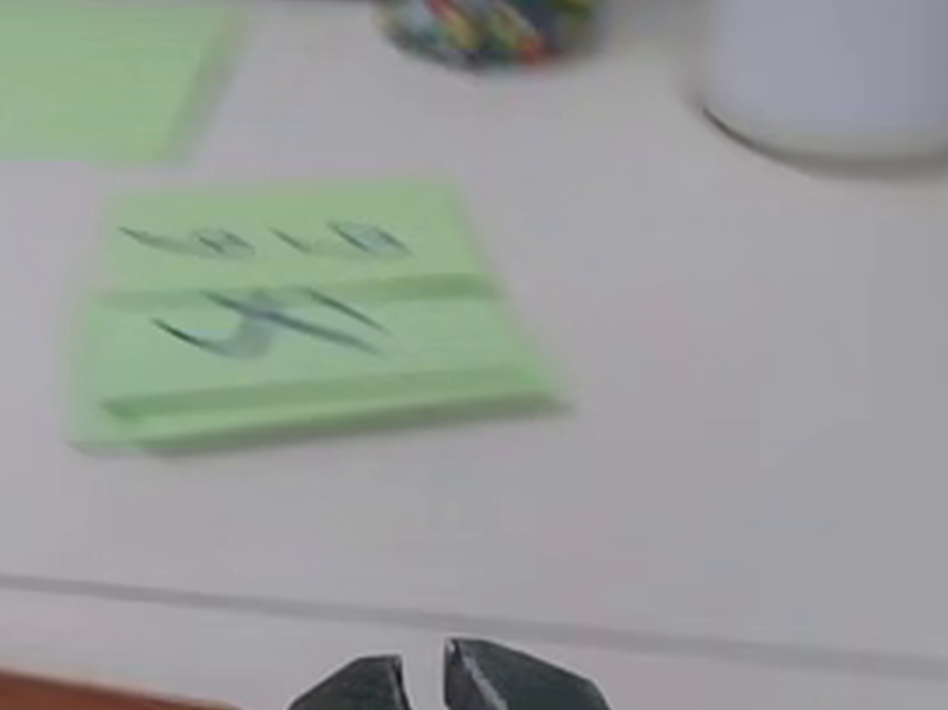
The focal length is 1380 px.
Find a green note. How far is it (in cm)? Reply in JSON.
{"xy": [393, 236], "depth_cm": 30.0}
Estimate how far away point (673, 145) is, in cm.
34.3
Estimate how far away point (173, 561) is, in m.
0.218
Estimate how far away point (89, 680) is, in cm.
19.6
